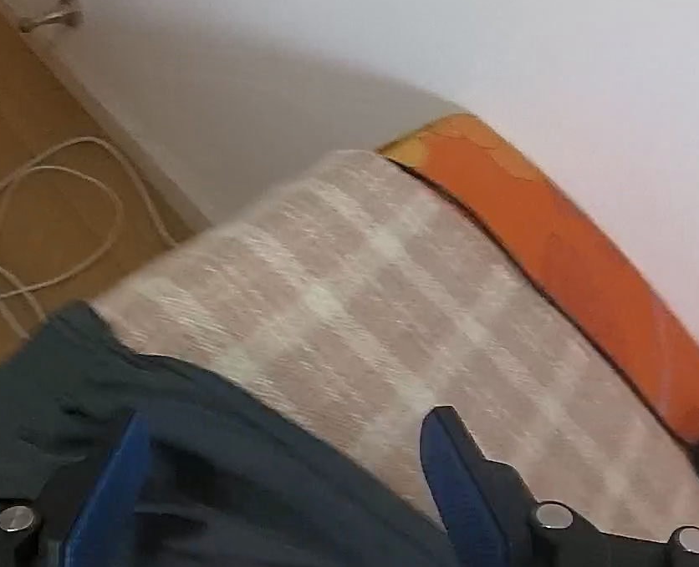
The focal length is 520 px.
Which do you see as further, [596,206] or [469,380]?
[596,206]

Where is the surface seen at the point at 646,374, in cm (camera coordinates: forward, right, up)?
(22.0, 14.7, -4.4)

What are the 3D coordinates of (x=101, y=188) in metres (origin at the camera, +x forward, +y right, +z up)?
(0.539, -0.285, 0.111)

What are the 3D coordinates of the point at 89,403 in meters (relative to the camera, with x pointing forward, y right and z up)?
(0.129, -0.073, -0.035)

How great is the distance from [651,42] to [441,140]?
127mm

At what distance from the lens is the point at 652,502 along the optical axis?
0.181 meters

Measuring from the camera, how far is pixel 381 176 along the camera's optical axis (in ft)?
0.707

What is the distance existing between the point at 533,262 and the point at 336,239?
0.096 metres

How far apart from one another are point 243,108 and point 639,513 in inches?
16.06

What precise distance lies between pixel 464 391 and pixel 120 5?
509mm

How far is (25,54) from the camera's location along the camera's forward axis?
0.592 m

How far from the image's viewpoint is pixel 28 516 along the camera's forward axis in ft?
0.211

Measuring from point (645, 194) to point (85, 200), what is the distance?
54.1 centimetres

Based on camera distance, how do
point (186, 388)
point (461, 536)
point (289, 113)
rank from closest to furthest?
point (461, 536) → point (186, 388) → point (289, 113)

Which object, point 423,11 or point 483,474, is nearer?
point 483,474

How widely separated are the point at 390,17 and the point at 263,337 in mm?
233

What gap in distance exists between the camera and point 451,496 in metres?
0.096

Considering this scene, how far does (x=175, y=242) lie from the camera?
21.37 inches

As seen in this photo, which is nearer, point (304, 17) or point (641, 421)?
point (641, 421)

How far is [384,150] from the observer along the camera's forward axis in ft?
0.785

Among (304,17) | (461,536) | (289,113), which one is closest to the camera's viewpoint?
(461,536)

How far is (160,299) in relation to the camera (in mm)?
156

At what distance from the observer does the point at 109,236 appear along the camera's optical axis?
514 mm
